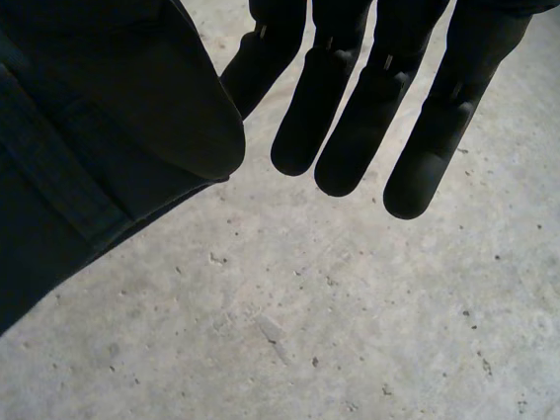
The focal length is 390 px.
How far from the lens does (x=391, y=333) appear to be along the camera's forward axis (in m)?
0.559

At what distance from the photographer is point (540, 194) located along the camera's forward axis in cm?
74.2

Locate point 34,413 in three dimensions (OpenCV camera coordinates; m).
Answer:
(-0.266, 0.220, 0.425)

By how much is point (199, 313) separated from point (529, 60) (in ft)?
3.089

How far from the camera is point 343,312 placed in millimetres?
553

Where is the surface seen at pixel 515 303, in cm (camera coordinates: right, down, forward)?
(38.8, 15.5, 63.1)

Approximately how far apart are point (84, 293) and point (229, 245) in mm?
190

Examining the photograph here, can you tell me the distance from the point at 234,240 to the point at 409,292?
27.7 cm

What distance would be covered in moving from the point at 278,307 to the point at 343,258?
127mm

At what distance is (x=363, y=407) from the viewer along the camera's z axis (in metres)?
0.510

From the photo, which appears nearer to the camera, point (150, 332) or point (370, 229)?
point (150, 332)

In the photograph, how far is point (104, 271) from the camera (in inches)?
19.57

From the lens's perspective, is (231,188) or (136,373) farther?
(231,188)

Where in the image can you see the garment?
(65,151)

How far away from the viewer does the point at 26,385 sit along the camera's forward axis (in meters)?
0.432

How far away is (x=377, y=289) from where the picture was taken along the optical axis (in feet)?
1.903

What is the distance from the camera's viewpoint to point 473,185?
0.707m

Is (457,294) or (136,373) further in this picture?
(457,294)
